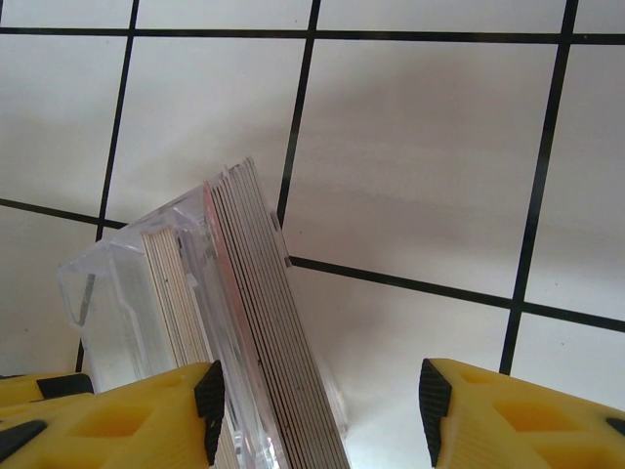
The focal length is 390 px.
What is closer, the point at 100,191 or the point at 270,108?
the point at 270,108

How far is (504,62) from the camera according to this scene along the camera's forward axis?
14.7 cm

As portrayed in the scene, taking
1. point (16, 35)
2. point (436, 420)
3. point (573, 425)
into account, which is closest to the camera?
point (573, 425)

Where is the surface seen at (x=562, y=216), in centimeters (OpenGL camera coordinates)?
(9.1, 0.8, -14.0)

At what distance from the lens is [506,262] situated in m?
0.14

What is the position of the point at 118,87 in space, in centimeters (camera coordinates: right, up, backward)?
(-10.1, 7.9, -20.0)

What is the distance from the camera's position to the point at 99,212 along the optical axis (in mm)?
202

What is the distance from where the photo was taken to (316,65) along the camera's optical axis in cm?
16.9

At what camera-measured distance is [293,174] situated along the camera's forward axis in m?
0.17

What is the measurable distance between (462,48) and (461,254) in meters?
0.08

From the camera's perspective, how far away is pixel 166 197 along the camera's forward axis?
19.0cm

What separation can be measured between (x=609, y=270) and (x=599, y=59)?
7.6cm

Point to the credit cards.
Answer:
(256, 322)

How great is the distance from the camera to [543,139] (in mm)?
142

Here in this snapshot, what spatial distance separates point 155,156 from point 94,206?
1.79 inches

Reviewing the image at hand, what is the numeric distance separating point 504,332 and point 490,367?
1.5 centimetres

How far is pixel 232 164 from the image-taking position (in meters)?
0.18

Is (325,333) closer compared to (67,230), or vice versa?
(325,333)
